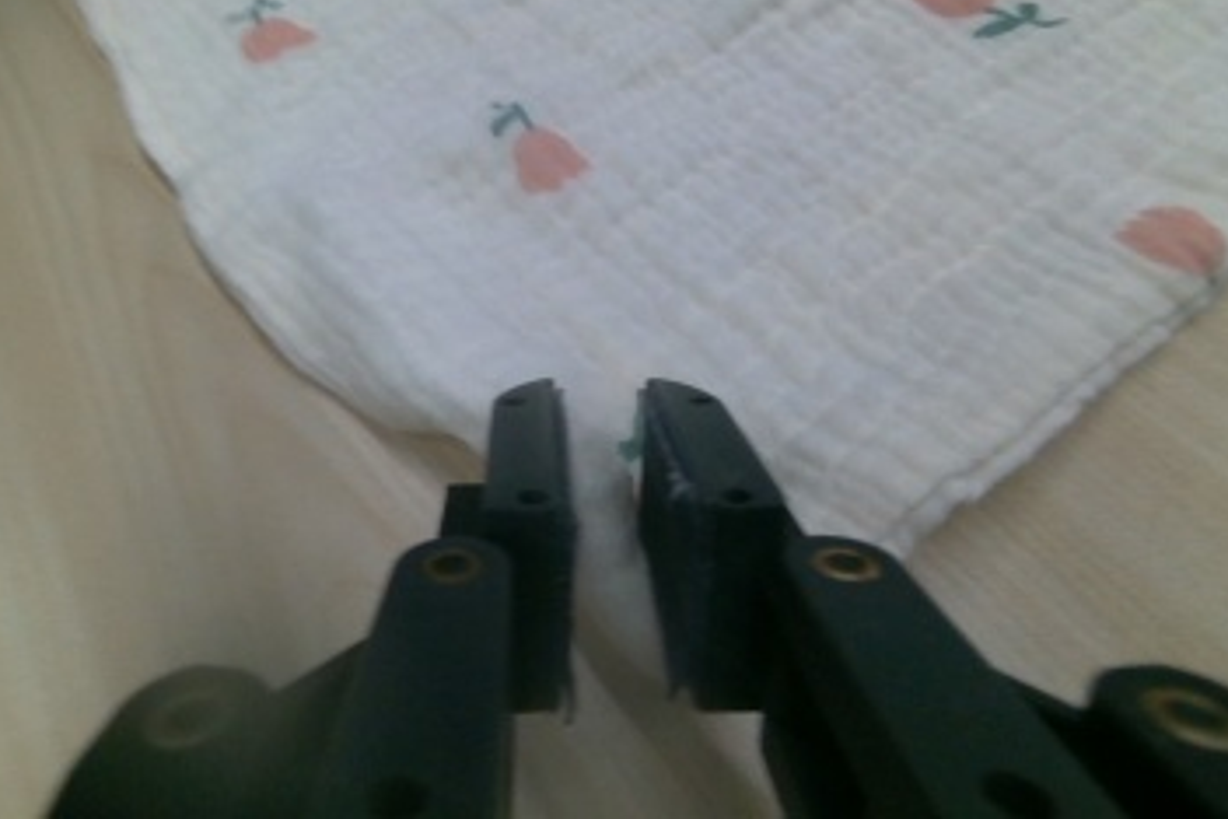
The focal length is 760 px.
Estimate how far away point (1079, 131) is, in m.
0.147
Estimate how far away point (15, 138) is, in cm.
17.2
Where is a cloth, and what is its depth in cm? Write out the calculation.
Location: (865, 201)
Opposite edges: (225, 283), (1226, 283)
Apparent span = 1226 - 225 = 1001 px
Real span ≈ 17.8 cm
Depth = focal length × real span / apparent span = 760 × 17.8 / 1001 = 13.5 cm
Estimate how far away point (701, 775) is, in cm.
10.0
